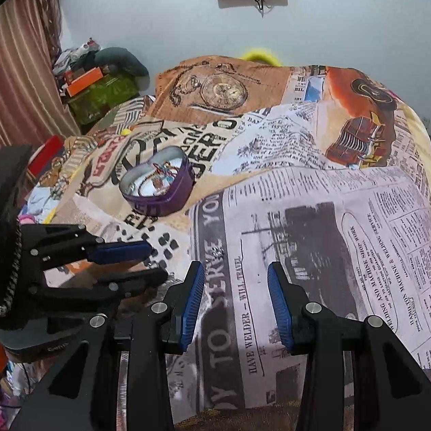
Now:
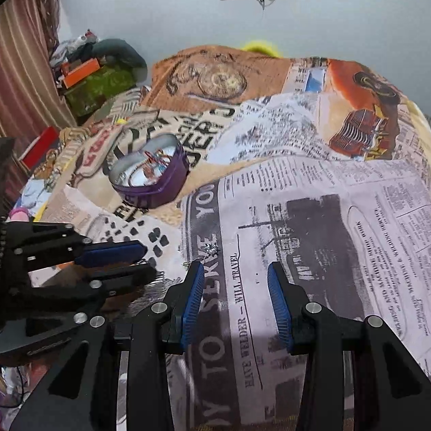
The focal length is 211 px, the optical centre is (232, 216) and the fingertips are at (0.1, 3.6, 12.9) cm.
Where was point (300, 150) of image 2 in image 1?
[298, 161]
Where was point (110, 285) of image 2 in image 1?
[125, 287]
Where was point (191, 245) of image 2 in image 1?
[198, 249]
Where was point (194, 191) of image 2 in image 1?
[201, 201]
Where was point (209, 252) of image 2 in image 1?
[215, 255]
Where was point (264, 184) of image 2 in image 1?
[265, 194]
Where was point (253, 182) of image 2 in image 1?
[254, 192]
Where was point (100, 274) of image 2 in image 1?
[116, 277]
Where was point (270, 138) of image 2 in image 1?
[270, 150]
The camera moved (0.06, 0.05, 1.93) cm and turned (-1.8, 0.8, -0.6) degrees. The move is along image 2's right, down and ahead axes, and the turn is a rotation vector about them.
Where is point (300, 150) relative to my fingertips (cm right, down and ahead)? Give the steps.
Match in image 1: (298, 161)
Lens distortion: small
Corrected for the turn = (298, 161) rotated by (1.8, -0.8, 0.6) degrees = (296, 155)
Disparity in y = 155 - 150 = 5 px, too small to triangulate
Depth by eye ≈ 21.2 cm
Right of the camera ≈ 7.4 cm
Down from the camera ≈ -7.1 cm
From the fingertips = (right, down, depth) - fingertips = (7.4, -7.1, 21.2) - (0.1, 3.6, 12.9) = (7.3, -10.7, 8.3) cm
Would closing now pinch that exact spot? no
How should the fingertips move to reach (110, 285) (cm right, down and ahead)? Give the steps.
Match in image 1: (125, 287)
Lens distortion: too large to triangulate
Depth by eye ≈ 11.5 cm
Right of the camera ≈ -8.0 cm
Down from the camera ≈ 4.5 cm
From the fingertips = (right, down, depth) - fingertips = (-8.0, 4.5, 11.5) - (0.1, 3.6, 12.9) = (-8.1, 0.9, -1.4) cm
Would closing now pinch that exact spot? no
